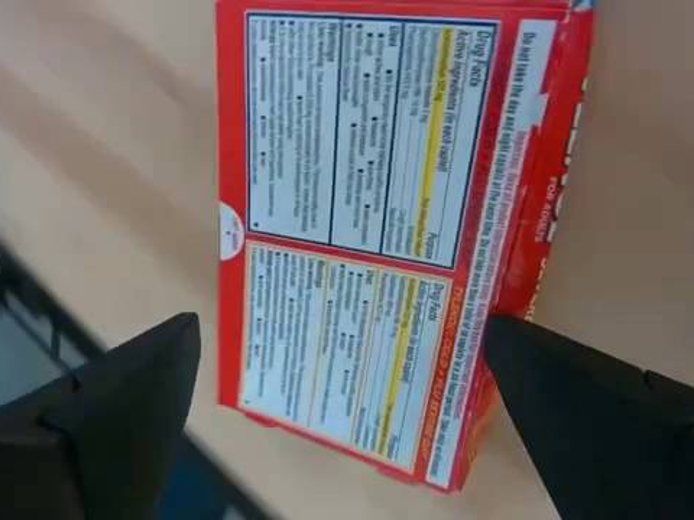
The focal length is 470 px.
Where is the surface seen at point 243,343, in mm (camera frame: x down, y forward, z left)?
(24, 136, 30)

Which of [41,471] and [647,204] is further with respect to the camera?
[647,204]

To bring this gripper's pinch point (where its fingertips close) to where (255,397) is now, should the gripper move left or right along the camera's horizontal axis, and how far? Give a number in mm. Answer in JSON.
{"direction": "left", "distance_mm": 30}

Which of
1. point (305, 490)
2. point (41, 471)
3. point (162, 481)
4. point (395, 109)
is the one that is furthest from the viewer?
point (305, 490)

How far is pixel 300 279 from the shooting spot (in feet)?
0.416

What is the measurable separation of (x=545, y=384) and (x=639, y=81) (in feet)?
0.195

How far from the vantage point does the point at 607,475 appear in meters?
0.075

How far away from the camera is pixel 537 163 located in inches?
3.92

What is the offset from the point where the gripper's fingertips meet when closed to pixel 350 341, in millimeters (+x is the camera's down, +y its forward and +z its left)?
(3, 17, 2)

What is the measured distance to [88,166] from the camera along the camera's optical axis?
17.9 cm

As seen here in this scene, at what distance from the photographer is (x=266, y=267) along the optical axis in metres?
0.128

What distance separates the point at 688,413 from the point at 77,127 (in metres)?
0.199

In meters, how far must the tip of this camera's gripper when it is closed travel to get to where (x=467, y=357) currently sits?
0.028

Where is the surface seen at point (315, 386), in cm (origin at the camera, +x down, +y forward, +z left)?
(3.6, 13.3, 0.9)

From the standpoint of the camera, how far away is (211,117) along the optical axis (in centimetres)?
14.2

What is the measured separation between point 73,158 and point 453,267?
0.158m

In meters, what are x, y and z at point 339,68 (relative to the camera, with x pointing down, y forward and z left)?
(-0.044, 0.108, 0.002)

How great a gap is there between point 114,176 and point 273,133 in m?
0.089

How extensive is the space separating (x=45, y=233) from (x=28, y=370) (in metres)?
0.076

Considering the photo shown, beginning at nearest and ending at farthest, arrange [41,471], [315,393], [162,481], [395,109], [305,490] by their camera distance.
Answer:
[41,471]
[162,481]
[395,109]
[315,393]
[305,490]

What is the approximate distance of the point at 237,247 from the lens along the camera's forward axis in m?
0.128

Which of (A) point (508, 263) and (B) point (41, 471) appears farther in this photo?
(A) point (508, 263)

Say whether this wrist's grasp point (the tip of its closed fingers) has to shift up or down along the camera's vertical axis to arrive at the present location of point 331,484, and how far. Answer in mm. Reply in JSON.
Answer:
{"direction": "down", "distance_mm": 60}

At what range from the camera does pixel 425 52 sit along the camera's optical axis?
101mm

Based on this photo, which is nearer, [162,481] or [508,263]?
[162,481]

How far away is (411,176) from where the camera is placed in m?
0.110
